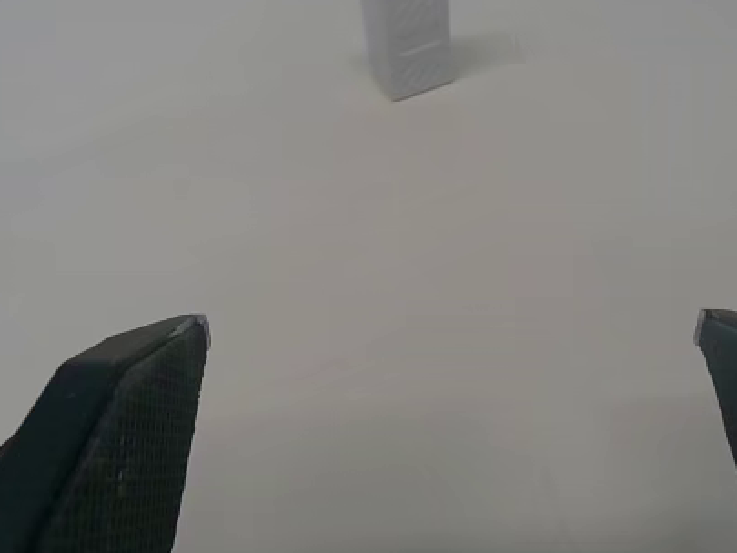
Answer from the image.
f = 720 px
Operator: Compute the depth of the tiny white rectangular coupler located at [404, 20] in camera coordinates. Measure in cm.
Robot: From the lens, the tiny white rectangular coupler located at [404, 20] is about 19.2 cm away.
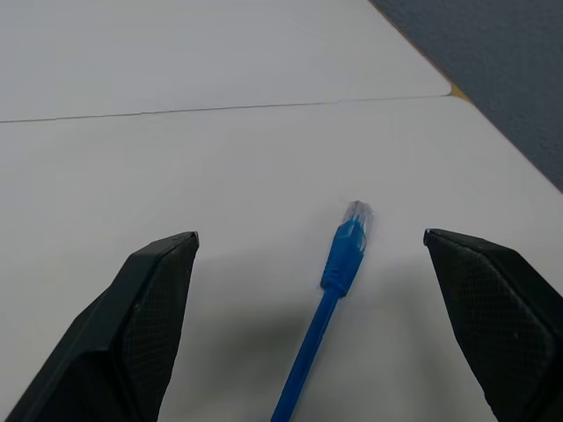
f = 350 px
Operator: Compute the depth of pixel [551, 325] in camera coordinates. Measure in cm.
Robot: From the lens, pixel [551, 325] is about 5.7 cm away.
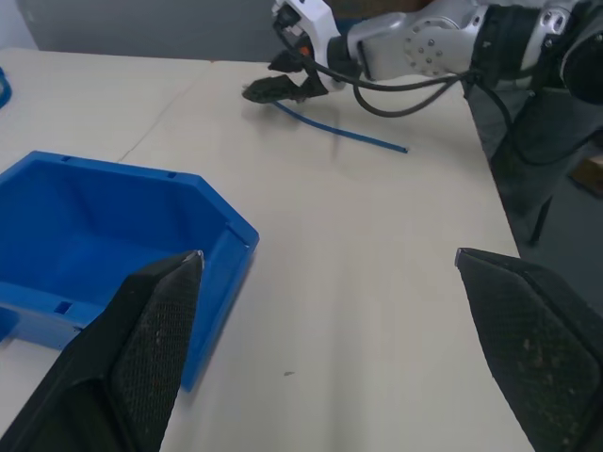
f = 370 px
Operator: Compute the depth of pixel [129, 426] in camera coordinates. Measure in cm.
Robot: From the lens, pixel [129, 426] is about 6.1 cm away.
